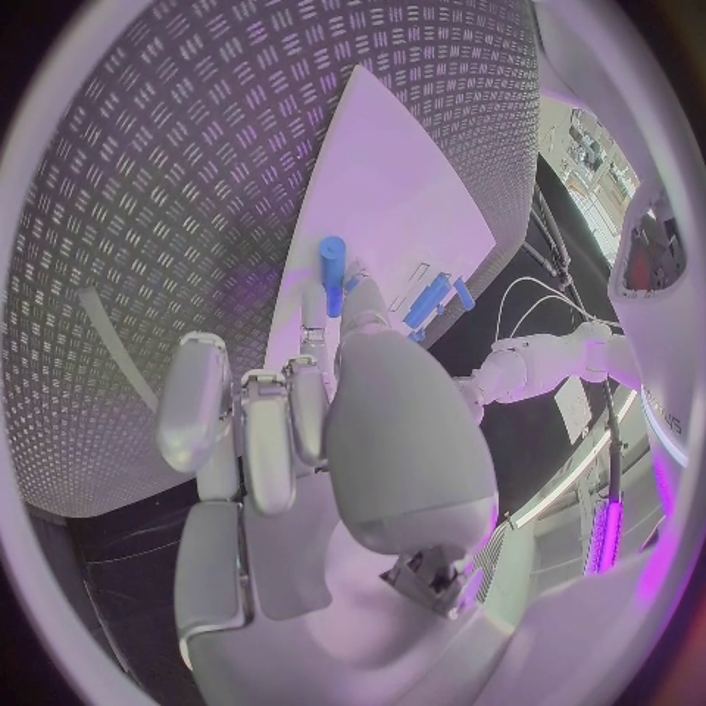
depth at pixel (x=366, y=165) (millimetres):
81
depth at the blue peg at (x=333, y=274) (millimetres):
116
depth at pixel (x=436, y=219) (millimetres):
142
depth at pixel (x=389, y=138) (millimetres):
75
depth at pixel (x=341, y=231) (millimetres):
104
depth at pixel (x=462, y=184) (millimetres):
126
